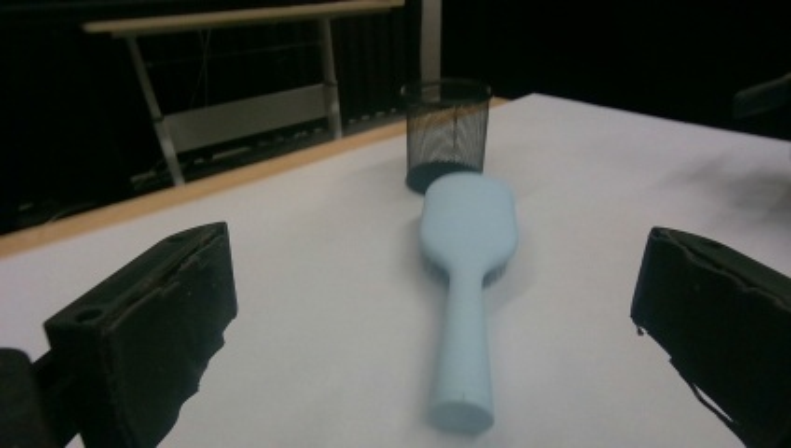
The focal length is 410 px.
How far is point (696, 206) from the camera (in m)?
0.39
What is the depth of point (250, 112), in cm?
173.0
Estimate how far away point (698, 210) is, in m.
0.38
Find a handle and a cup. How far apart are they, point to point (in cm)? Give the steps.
Handle: at (463, 346), depth: about 20.9 cm
Cup: at (446, 129), depth: about 37.2 cm
Difference in the image plane: about 15.0 cm
Depth difference = 37.2 - 20.9 = 16.3 cm
Straight-line distance = sqrt(difference in the image plane^2 + depth difference^2) = sqrt(15.0^2 + 16.3^2) = 22.2 cm
